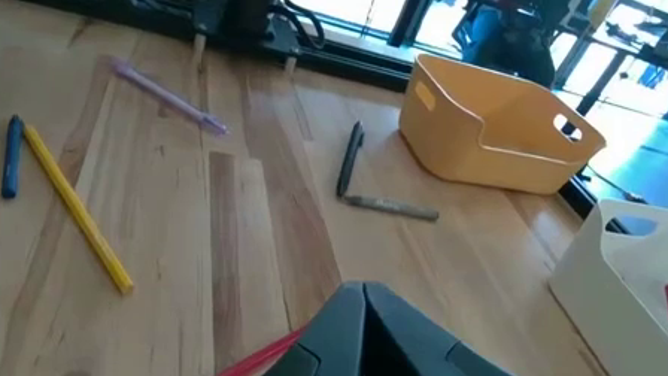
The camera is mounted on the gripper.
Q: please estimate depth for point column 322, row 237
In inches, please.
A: 14.0 inches
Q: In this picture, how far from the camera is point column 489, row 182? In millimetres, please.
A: 506 millimetres
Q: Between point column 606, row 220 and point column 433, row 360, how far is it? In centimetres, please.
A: 38.0 centimetres
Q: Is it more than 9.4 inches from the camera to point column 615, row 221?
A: yes
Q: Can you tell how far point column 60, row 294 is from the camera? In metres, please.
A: 0.242 metres
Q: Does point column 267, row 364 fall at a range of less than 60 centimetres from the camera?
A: yes
